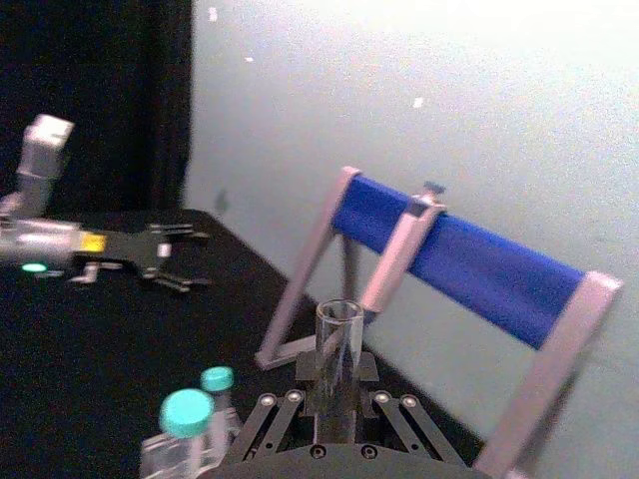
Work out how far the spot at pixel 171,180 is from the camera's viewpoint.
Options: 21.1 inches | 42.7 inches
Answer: 42.7 inches
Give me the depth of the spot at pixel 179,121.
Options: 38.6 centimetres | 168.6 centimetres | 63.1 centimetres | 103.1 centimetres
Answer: 103.1 centimetres
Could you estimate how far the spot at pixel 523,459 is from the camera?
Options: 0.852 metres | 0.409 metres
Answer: 0.409 metres
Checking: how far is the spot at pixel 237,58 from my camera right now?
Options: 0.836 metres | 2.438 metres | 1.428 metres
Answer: 0.836 metres
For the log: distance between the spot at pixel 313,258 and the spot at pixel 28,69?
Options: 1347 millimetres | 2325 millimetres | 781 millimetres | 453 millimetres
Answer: 781 millimetres
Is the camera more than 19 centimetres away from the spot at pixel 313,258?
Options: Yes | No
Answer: Yes
